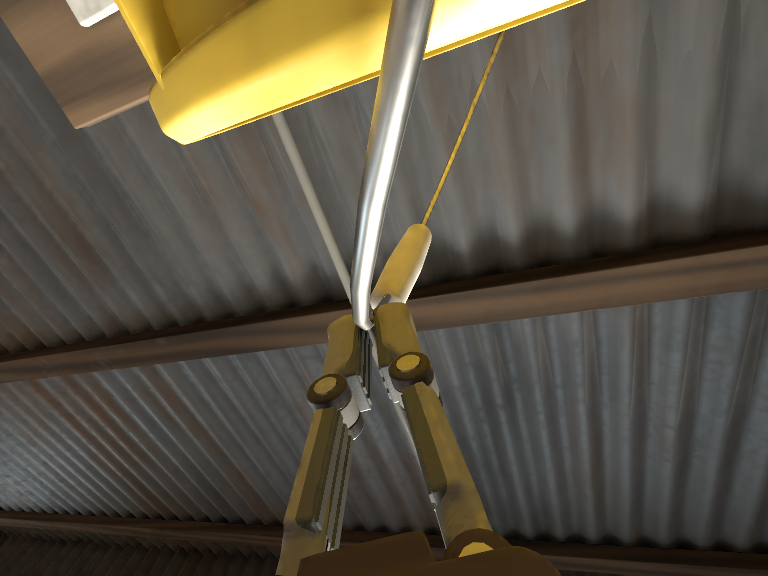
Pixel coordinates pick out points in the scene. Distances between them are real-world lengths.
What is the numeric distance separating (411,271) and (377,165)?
0.162 meters

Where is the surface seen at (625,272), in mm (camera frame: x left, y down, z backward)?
(-333, -21, -516)

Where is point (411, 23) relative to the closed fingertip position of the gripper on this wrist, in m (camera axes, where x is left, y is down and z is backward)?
(-0.006, -0.047, 0.091)

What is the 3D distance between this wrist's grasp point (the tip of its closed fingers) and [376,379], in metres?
0.673

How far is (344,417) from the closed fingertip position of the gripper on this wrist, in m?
0.030

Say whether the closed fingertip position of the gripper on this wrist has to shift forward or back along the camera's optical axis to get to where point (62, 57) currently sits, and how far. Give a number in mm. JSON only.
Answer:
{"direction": "forward", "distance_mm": 194}

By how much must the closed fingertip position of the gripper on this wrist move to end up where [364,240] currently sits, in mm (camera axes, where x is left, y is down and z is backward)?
(0, -29, 66)

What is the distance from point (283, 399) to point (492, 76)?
30.94 inches

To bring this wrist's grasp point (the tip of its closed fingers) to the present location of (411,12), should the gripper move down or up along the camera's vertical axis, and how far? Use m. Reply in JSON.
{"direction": "up", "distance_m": 0.048}

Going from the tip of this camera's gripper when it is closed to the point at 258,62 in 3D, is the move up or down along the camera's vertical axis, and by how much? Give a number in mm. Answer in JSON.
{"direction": "up", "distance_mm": 54}

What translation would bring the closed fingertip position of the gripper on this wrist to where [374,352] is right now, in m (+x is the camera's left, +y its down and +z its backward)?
(0.013, 0.092, -0.531)

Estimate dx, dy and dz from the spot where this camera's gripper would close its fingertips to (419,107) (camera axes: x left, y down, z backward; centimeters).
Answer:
(-5.0, -26.0, -36.8)

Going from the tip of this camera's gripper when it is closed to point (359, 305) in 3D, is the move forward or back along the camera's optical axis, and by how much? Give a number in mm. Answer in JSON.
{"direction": "back", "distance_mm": 42}

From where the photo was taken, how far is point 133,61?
0.312m

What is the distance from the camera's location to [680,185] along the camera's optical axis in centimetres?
48.6

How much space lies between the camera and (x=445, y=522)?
0.221ft

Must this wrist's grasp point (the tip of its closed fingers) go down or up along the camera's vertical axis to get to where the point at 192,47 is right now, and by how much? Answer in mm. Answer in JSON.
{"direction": "up", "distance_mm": 61}

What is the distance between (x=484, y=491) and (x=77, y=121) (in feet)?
3.343

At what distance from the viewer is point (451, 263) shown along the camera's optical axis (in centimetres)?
61.7

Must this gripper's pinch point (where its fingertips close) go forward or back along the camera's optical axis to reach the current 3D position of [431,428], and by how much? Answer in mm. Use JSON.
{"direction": "back", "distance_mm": 46}
